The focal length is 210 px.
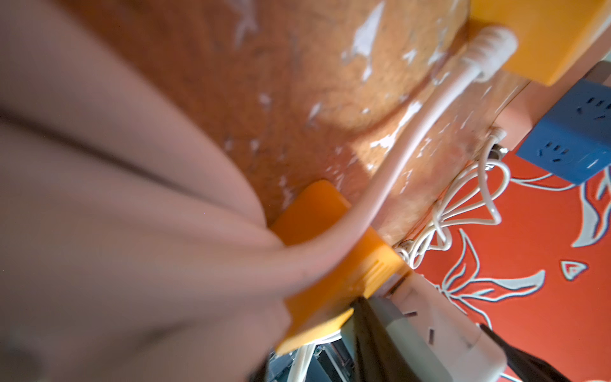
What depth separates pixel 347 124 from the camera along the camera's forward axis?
7.3 cm

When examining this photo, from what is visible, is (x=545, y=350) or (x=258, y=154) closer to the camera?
(x=258, y=154)

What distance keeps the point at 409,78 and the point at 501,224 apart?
0.620 metres

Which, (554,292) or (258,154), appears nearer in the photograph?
(258,154)

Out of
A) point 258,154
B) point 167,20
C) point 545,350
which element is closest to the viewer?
point 167,20

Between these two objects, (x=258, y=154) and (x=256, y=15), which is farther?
(x=258, y=154)

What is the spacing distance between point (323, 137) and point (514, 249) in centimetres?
64.9

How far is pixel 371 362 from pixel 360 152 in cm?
6.7

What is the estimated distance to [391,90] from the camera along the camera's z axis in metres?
0.075

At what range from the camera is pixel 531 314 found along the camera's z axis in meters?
0.459

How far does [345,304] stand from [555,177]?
66.4cm

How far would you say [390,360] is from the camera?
6.3cm

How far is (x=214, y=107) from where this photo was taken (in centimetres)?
4.6

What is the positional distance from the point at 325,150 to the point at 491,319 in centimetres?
65.8

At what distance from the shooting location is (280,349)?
79 mm

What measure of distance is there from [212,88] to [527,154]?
316 millimetres

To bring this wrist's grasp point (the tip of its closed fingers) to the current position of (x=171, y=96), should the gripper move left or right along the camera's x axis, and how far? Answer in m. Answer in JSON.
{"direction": "left", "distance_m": 0.026}

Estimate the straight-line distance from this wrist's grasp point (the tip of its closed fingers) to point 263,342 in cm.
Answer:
3.4

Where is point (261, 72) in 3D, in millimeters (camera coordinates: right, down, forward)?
(-10, -23, 46)

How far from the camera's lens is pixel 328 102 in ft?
0.203

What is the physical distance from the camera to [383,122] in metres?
0.084

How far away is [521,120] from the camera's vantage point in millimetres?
208

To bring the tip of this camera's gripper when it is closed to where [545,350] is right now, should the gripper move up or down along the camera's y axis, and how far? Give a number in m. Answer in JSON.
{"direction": "down", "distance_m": 0.269}

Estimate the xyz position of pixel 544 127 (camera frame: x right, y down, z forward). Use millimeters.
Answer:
(225, -52, 204)

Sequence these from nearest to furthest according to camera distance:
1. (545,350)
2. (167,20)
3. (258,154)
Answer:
(167,20), (258,154), (545,350)

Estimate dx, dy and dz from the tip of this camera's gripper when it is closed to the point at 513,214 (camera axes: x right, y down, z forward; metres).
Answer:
(0.482, 0.014, 0.407)

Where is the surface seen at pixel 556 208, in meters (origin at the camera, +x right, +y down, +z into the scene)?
(0.543, 0.048, 0.467)
